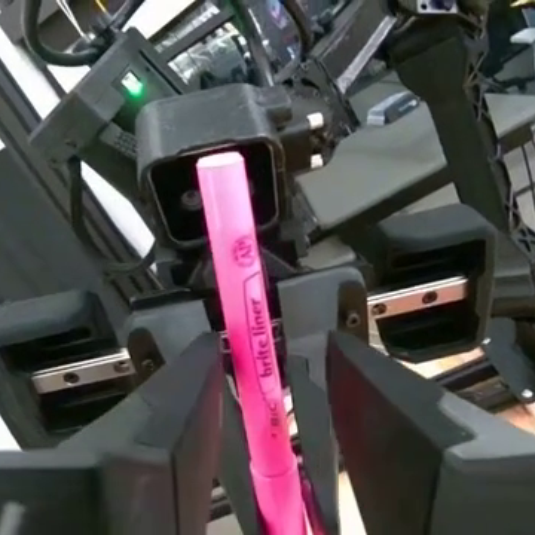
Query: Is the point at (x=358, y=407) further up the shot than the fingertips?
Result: no
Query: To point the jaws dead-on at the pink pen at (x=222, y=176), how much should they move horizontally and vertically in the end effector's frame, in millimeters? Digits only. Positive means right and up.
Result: -13, 37
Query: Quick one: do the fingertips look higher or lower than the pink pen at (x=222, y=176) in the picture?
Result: lower
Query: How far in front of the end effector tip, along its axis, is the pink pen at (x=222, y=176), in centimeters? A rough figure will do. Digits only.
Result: 1
